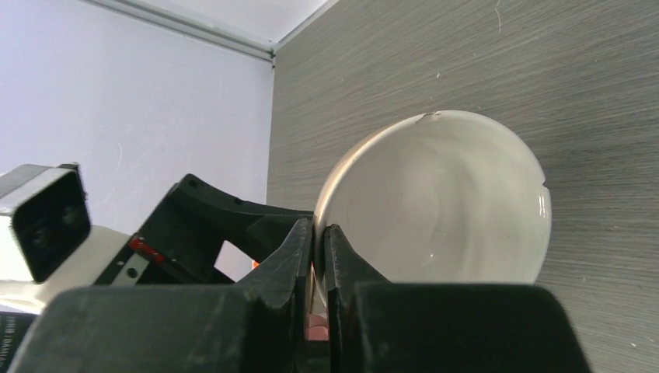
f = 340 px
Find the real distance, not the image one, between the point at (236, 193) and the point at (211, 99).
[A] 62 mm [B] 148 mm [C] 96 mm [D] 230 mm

[D] 230 mm

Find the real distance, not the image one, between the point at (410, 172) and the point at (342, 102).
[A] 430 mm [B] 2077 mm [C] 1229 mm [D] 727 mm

[A] 430 mm

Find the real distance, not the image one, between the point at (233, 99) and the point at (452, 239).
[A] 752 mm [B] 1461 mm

[A] 752 mm

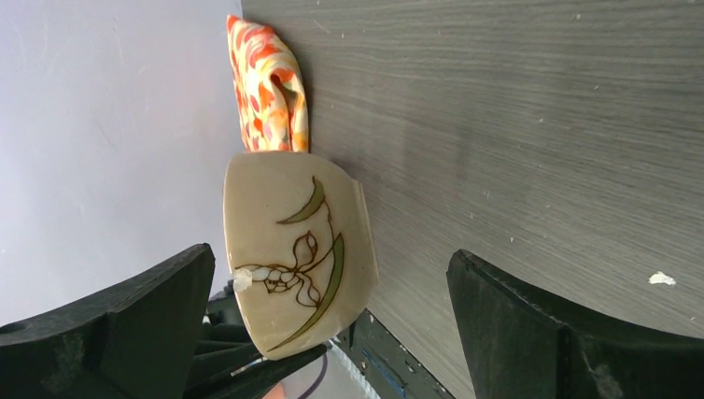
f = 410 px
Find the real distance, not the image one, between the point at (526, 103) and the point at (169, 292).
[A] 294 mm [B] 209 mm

[B] 209 mm

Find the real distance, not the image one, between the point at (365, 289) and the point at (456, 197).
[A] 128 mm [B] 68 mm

[A] 128 mm

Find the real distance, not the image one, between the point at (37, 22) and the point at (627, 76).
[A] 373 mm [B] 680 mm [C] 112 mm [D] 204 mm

[B] 680 mm

